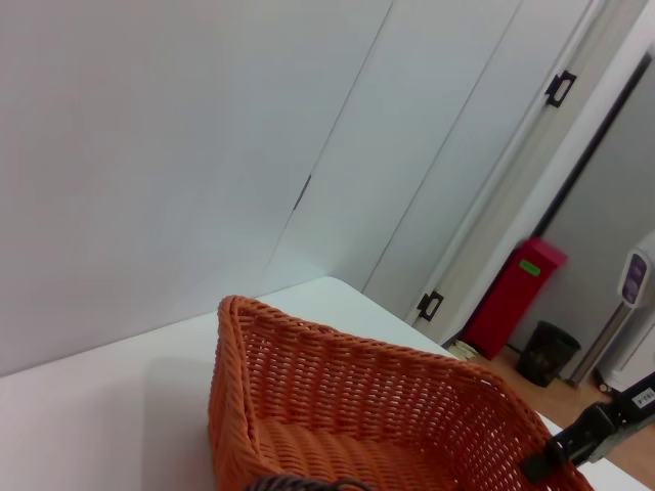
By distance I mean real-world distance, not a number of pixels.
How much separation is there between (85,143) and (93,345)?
200 mm

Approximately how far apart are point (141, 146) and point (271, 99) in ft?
0.46

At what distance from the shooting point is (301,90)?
0.58 meters

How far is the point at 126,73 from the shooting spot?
0.41 meters

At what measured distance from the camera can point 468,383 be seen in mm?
557

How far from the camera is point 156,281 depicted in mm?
562

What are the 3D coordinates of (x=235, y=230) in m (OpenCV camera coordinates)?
(-0.085, -0.018, 0.626)

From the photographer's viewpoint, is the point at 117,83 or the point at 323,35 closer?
the point at 117,83

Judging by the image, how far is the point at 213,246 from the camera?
609 millimetres

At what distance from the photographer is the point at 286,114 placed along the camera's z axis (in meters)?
0.58

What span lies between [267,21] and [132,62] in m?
0.13

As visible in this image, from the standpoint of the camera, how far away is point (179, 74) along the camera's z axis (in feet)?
1.46

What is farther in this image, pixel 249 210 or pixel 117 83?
pixel 249 210

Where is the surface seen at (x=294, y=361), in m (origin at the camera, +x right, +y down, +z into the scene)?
(-0.022, 0.095, 0.521)

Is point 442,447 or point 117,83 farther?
point 442,447

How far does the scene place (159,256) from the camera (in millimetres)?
545

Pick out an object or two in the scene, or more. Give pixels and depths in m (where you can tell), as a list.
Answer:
- orange basket (348, 410): 0.542 m
- red bin (511, 297)

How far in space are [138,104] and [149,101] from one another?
10 mm
